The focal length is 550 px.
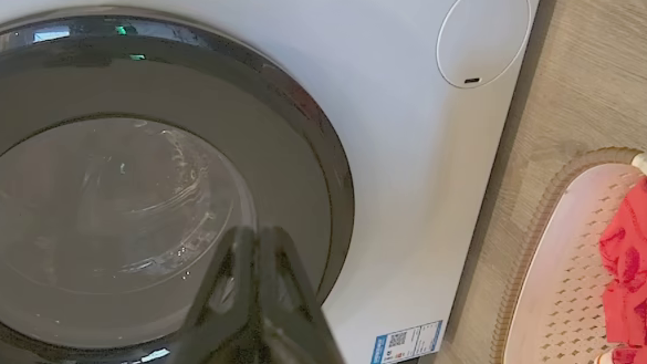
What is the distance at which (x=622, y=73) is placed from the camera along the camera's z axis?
21.37 inches

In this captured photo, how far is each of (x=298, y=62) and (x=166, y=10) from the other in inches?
5.17

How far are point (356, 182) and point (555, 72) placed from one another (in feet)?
0.796

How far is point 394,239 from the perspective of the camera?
2.251 ft

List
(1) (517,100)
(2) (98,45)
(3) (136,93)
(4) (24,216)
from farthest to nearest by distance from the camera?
1. (1) (517,100)
2. (4) (24,216)
3. (3) (136,93)
4. (2) (98,45)

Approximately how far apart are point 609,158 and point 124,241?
0.445 m

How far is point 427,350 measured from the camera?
0.846m

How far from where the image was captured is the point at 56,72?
39.1 cm

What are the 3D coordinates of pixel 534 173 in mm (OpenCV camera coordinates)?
(239, -11, 665)

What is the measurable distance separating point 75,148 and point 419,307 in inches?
20.00

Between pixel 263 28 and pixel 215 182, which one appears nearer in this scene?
pixel 263 28

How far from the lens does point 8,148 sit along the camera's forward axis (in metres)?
0.425

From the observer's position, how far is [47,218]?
0.507 m

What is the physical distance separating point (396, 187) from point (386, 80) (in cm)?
13.9

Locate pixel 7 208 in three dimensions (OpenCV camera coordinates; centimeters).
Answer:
(-29.9, 2.6, 48.1)

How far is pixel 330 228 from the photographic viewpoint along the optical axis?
584 mm

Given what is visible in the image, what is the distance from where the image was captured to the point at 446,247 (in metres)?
0.732

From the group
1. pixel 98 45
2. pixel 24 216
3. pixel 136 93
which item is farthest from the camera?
pixel 24 216

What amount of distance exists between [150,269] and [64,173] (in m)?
0.160

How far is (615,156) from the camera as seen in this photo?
15.08 inches

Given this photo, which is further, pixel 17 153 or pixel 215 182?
pixel 215 182

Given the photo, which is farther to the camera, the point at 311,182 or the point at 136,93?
the point at 311,182

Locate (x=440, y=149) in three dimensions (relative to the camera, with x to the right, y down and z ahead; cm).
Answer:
(12.8, -3.7, 63.5)
